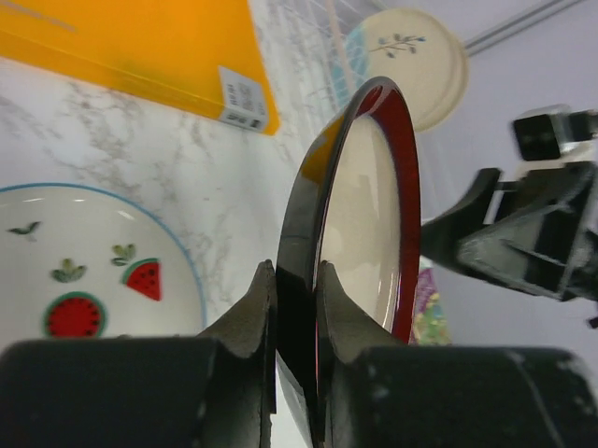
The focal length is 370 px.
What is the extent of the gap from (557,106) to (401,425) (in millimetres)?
360

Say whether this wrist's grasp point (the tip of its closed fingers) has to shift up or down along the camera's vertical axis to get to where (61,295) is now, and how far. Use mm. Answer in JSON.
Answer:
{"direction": "down", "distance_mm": 31}

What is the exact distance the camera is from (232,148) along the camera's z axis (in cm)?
43.2

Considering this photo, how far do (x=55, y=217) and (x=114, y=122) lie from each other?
0.342 feet

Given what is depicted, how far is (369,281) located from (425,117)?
1.432ft

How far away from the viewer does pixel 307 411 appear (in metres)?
0.11

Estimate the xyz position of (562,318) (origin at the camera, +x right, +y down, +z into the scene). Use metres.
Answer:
(0.527, 0.190, 0.736)

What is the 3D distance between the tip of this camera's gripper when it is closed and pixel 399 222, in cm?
14.5

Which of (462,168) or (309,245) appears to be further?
(462,168)

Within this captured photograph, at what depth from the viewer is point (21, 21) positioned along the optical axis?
0.27 m

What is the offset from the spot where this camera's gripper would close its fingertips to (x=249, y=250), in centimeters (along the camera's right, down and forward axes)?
(-6.0, 1.0, 26.4)

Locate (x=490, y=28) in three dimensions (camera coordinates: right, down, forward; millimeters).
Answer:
(401, -425, 780)

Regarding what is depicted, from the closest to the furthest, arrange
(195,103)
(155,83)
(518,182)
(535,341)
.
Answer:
(518,182) → (155,83) → (195,103) → (535,341)

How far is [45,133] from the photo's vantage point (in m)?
0.28

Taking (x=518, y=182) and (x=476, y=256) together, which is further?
(x=518, y=182)

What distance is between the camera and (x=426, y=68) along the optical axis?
0.59 m

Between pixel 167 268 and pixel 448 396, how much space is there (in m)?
0.33

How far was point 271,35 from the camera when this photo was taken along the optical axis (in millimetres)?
554

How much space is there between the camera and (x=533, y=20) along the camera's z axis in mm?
742

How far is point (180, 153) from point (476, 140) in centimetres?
70.2

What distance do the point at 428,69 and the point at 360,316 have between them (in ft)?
1.98

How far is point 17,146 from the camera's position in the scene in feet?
0.86

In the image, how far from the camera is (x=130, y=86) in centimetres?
33.5

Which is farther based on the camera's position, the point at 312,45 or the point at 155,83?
the point at 312,45

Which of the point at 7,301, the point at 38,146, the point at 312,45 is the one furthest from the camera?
the point at 312,45

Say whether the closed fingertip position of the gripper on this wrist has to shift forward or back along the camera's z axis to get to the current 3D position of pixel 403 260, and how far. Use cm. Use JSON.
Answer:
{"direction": "forward", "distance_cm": 13.0}

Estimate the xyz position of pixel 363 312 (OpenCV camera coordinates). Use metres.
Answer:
(0.015, 0.022, 0.093)
